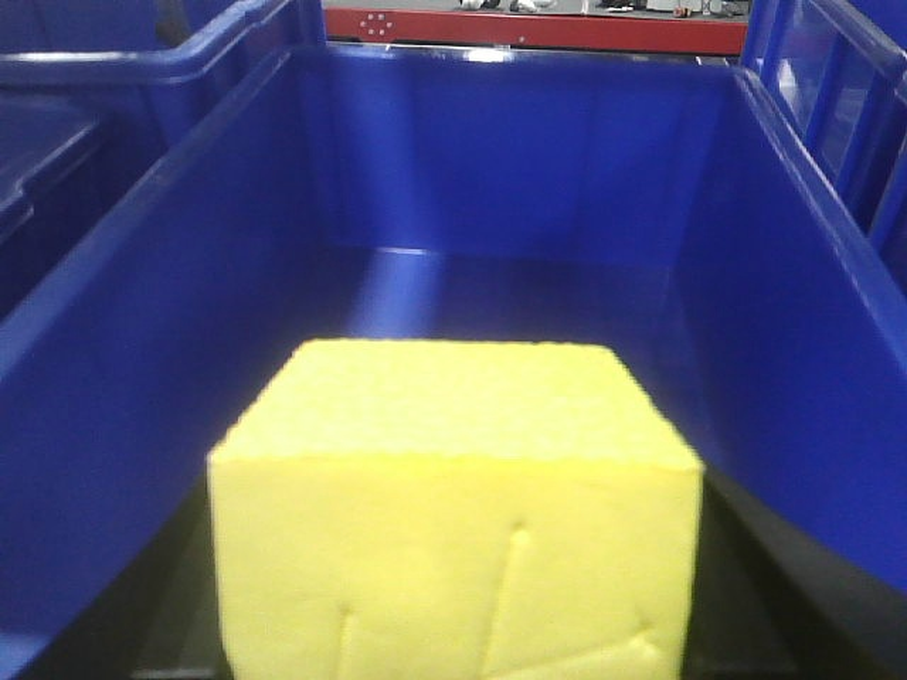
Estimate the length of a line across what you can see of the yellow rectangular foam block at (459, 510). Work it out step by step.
Actual size ≈ 5.4 cm
Edge pixels: (213, 510), (697, 510)
Size in pixels = 697 - 213 = 484 px
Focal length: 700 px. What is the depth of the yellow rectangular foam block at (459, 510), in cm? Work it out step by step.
Depth = focal length × actual size / size in pixels = 700 × 5.4 / 484 = 7.8 cm
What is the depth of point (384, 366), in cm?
9.9
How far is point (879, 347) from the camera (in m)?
0.280
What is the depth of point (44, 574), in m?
0.278
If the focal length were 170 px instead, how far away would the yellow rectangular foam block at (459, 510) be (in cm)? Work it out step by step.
Depth = focal length × actual size / size in pixels = 170 × 5.4 / 484 = 1.9 cm
